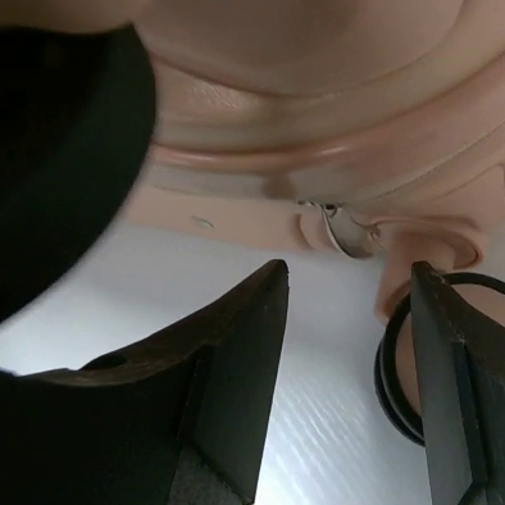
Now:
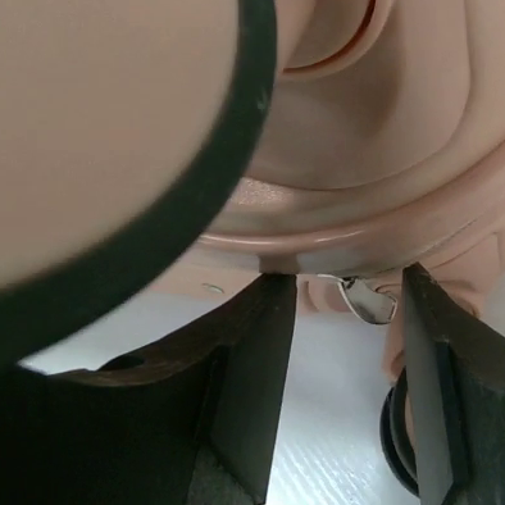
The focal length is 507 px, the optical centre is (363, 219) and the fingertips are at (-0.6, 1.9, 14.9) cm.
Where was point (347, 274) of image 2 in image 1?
[328, 200]
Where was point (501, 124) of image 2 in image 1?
out of view
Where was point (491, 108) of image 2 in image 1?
[496, 2]
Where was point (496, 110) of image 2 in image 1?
[502, 6]
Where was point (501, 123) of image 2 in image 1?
out of view
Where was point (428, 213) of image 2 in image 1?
[419, 131]
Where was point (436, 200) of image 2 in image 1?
[428, 115]
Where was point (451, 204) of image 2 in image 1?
[447, 121]
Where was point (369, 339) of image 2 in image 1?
[361, 278]
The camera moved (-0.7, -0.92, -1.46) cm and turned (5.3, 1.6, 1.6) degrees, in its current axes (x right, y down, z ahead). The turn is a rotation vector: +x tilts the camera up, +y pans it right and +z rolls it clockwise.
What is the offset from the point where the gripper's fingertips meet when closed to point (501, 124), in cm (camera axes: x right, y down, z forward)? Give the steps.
In image 1: out of view, so can't triangulate
Depth by eye ≈ 13.7 cm
Right of the camera = (x - centre x) × depth / focal length = (501 - 363) × 13.7 / 507 = 3.7 cm
Down from the camera = (y - centre y) × depth / focal length = (124 - 219) × 13.7 / 507 = -2.6 cm
Offset = (right, down, depth) - fingertips = (3.7, -2.6, 13.7) - (-0.6, 1.9, 14.9) = (4.3, -4.5, -1.2) cm
Is that point where the fingertips would close? no
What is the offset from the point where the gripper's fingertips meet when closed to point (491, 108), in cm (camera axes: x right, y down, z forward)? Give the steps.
In image 1: (496, 2)
Lens distortion: small
With the camera's turn undone = (496, 2) rotated by (-5.3, -1.6, -1.6) degrees = (471, 54)
Disparity in y = 54 - 108 = -54 px
Pixels from centre = 54 - 219 = -165 px
Depth = (focal length × move down - pixels from centre × move ahead) / disparity = (507 × (-0.92) - (-165) × (-1.46)) / (-54) = (-466.44 - 240.9) / (-54) = -707.34 / (-54) = 13.1 cm
Right of the camera = (x - centre x) × depth / focal length = (491 - 363) × 13.1 / 507 = 3.3 cm
Down from the camera = (y - centre y) × depth / focal length = (108 - 219) × 13.1 / 507 = -2.9 cm
Offset = (right, down, depth) - fingertips = (3.3, -2.9, 13.1) - (-0.6, 1.9, 14.9) = (3.9, -4.8, -1.8) cm
Is that point where the fingertips would close? no
